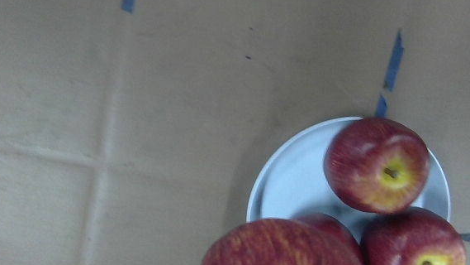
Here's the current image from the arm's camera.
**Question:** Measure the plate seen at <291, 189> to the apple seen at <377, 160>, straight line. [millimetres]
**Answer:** approximately 92 millimetres

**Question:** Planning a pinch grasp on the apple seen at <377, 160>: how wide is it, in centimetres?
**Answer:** approximately 7 centimetres

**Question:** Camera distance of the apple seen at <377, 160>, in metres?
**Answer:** approximately 0.28 metres

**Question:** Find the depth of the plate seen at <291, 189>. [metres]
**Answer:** approximately 0.35 metres

